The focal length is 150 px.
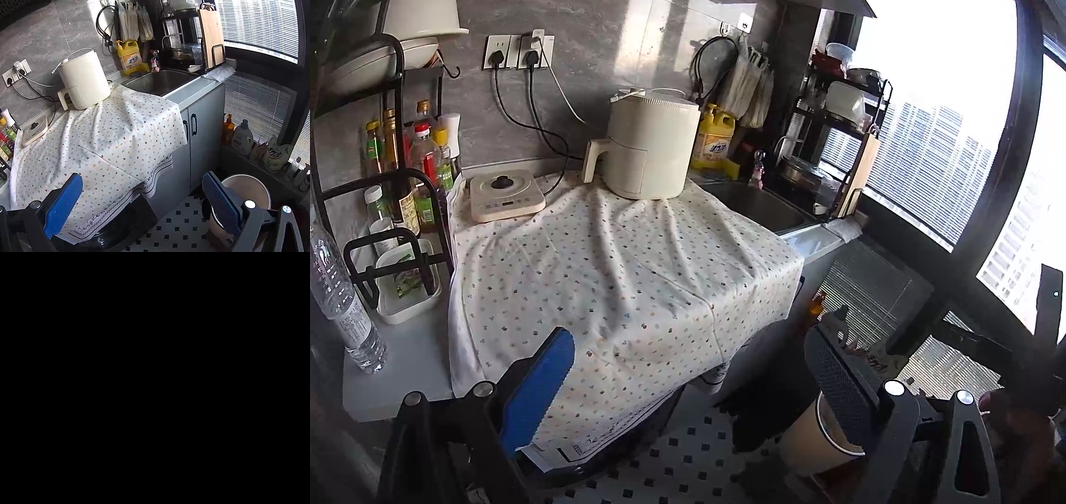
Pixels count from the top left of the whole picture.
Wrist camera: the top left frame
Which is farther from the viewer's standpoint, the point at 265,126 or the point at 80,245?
the point at 265,126

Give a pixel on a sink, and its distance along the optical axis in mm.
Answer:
(162, 81), 936 mm

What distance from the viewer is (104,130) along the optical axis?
1.716 feet

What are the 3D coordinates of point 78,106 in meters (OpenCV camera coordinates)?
(-0.375, -0.100, 0.676)

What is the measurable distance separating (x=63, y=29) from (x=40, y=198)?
86.2cm

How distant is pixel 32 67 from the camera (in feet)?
1.98

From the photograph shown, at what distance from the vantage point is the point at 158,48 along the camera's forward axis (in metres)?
0.90

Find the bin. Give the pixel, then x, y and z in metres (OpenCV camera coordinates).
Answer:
[251, 189], at (0.409, 0.257, 0.505)

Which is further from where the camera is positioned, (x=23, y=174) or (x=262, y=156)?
(x=262, y=156)

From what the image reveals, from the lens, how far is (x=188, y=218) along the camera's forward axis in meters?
1.02

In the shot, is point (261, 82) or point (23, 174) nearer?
point (23, 174)

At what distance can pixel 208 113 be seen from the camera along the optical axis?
2.482ft

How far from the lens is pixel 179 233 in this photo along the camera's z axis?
3.053 feet

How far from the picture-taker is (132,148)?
48.9 cm

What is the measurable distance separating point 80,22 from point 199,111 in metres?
0.84

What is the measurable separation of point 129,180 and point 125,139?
15.9cm

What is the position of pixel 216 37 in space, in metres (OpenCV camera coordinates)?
(0.326, -0.453, 0.643)

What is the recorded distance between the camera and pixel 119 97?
2.218 feet

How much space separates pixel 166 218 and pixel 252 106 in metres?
1.03
